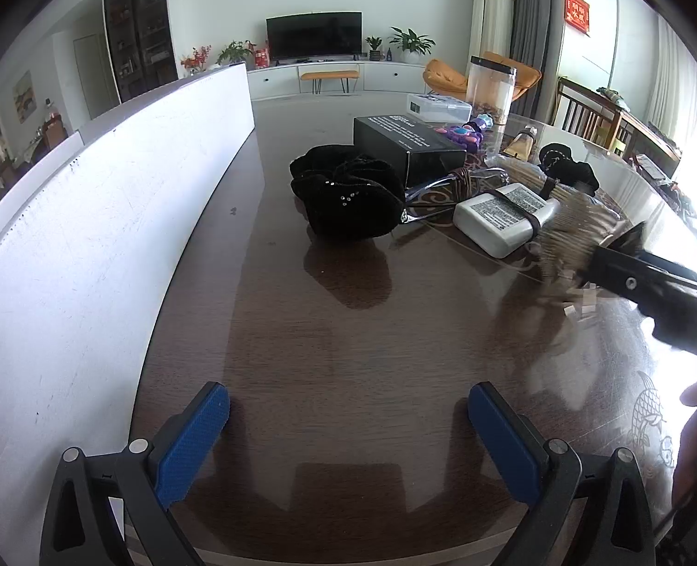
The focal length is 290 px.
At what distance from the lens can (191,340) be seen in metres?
0.128

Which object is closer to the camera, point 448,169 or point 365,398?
point 365,398

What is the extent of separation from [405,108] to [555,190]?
0.993 ft

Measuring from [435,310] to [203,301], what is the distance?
125 millimetres

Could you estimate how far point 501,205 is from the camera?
0.177 meters

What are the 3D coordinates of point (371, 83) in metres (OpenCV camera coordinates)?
(0.220, -1.890, 2.203)

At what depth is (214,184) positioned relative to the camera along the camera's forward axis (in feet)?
0.725

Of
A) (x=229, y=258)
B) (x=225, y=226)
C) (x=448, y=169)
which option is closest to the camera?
(x=229, y=258)

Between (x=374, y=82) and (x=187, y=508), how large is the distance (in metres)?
2.924

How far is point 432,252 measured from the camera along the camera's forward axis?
16.7cm

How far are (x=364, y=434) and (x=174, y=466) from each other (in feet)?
0.234

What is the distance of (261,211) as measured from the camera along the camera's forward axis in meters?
0.197

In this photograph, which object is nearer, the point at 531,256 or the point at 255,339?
the point at 255,339

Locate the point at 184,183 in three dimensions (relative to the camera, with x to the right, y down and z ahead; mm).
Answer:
(-114, -72, 167)

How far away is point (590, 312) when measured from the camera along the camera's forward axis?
136 mm

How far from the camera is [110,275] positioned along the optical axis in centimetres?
9.5

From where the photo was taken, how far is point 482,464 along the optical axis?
89 mm
